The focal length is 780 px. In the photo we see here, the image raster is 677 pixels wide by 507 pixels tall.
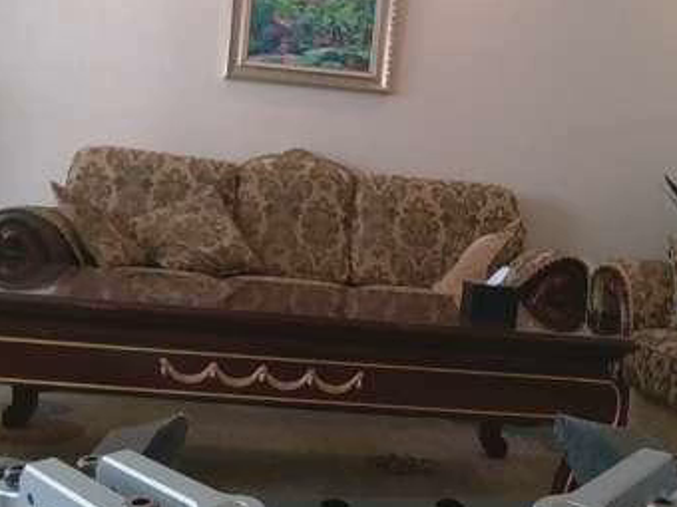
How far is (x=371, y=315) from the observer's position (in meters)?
1.852

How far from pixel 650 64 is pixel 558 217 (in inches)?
35.49

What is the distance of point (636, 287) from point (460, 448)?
81.3 centimetres

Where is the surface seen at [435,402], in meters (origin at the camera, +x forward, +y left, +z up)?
(1.786, -0.220, -0.342)

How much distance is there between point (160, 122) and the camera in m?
3.757

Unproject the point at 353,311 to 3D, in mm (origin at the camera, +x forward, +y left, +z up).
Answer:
(1860, -36, -138)

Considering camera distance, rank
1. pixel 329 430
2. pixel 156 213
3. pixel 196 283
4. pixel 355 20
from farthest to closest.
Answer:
1. pixel 355 20
2. pixel 156 213
3. pixel 329 430
4. pixel 196 283

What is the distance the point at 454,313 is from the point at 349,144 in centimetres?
190.8

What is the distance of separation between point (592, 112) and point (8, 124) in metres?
2.848

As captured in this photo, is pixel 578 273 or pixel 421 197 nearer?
pixel 578 273

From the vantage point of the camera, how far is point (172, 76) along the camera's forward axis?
12.294 ft

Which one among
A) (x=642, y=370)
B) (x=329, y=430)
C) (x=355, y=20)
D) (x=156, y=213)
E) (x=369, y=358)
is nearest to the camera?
(x=369, y=358)

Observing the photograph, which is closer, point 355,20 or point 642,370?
point 642,370

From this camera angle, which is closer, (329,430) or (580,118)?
(329,430)

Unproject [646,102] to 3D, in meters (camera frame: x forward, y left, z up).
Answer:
(3.919, -1.547, 0.761)

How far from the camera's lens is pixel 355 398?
1.775 metres

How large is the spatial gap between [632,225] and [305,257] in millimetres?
1694

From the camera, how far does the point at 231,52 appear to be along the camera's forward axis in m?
3.750

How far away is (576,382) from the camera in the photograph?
1.803m

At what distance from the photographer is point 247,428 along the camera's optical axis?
2.626 m

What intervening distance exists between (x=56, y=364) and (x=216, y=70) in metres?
2.331

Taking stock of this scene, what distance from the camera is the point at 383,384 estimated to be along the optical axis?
177.7 centimetres

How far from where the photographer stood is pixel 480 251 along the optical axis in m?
3.231
